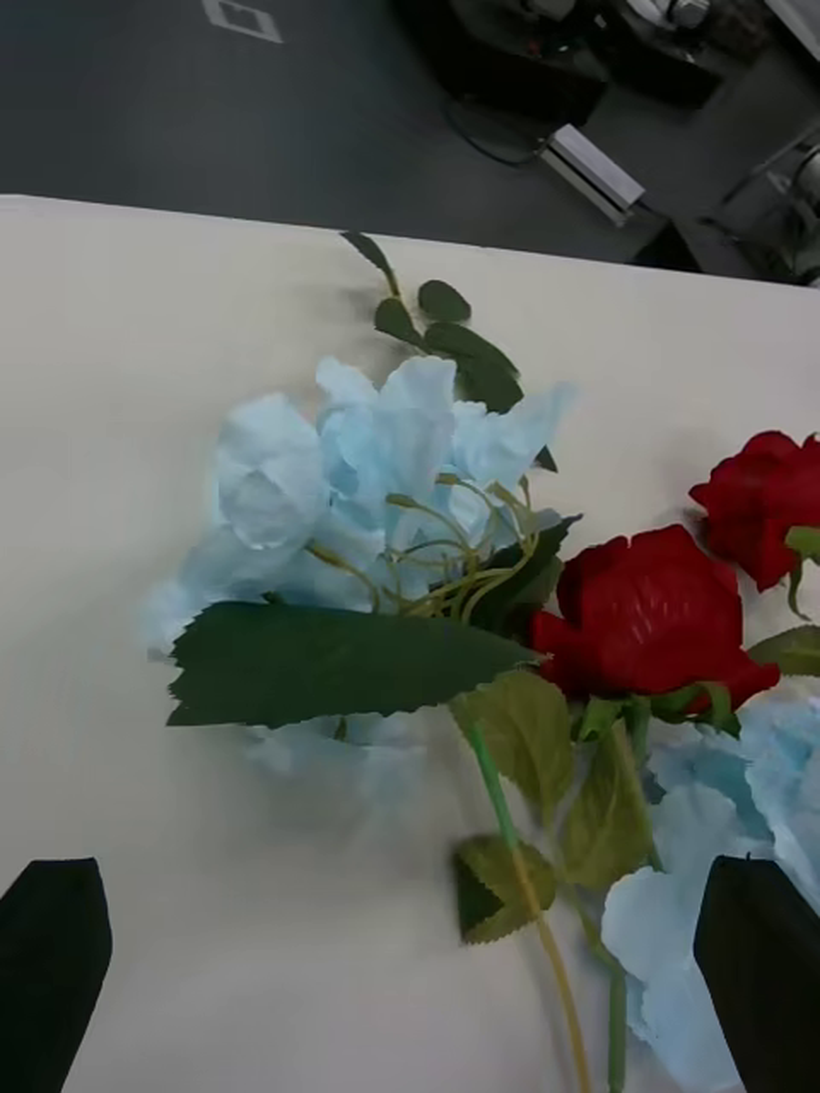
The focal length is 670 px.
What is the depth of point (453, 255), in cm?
41.3
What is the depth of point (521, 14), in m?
2.439
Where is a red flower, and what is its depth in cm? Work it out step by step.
Pixel: (653, 613)
Opposite edges: (548, 678), (738, 593)
Size in the image = √((738 - 548)² + (678 - 593)²) = 208 px
Actual size ≈ 7.5 cm
Depth = focal length × actual size / size in the image = 670 × 7.5 / 208 = 24.2 cm
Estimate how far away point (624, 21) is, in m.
2.863
